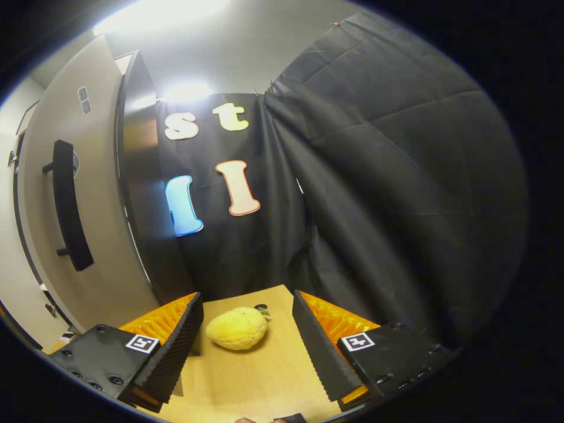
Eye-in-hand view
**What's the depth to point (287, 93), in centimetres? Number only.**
87.6

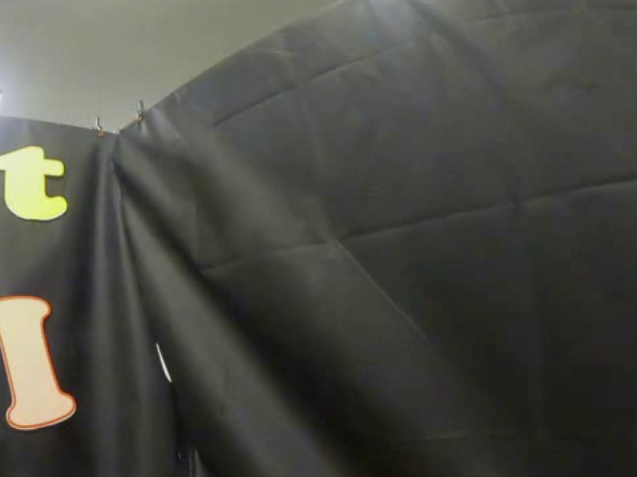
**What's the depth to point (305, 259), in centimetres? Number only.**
74.2

